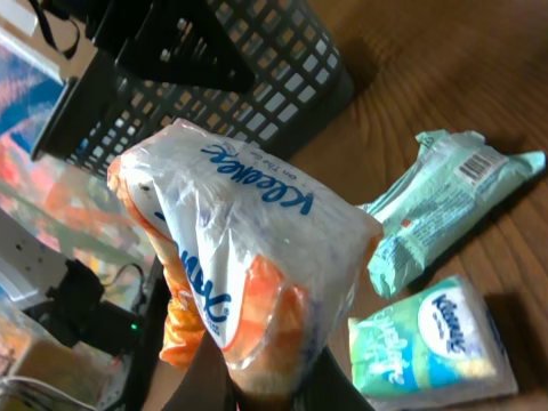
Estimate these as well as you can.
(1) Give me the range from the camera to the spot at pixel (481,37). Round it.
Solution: 14 inches
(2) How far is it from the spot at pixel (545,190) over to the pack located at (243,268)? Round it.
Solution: 9 inches
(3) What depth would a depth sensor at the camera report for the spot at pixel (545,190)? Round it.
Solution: 9 inches
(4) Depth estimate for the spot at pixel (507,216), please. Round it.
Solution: 9 inches
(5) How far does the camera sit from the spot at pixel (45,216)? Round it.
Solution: 44 inches
